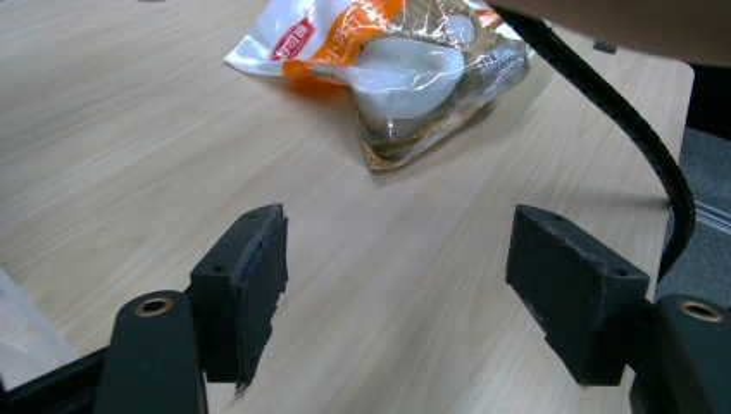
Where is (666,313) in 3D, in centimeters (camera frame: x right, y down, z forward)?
(5.1, 1.8, 6.3)

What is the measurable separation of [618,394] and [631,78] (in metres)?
0.306

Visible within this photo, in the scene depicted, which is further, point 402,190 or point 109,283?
point 402,190

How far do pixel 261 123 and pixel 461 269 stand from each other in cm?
17.1

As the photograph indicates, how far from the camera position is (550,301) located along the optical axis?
8.5 centimetres

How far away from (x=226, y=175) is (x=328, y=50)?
5.35 inches

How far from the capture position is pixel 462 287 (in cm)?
18.9

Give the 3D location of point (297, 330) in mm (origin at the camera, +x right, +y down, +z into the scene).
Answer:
(-30, 57, 170)

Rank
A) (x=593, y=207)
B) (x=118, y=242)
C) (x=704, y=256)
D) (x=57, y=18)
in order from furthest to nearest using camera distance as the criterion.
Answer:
(x=704, y=256) > (x=57, y=18) > (x=593, y=207) > (x=118, y=242)

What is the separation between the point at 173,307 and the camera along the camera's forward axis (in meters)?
0.065

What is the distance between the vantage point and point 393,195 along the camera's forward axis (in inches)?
8.99

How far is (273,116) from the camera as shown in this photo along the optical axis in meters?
0.273

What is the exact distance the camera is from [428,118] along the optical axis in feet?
0.796

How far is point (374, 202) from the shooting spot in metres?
0.224

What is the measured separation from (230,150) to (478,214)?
164 mm

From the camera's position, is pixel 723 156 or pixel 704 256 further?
pixel 723 156

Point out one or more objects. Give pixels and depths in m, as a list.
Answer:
- orange-and-white snack bag (387, 59): 0.262 m

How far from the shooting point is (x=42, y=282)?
0.583 feet
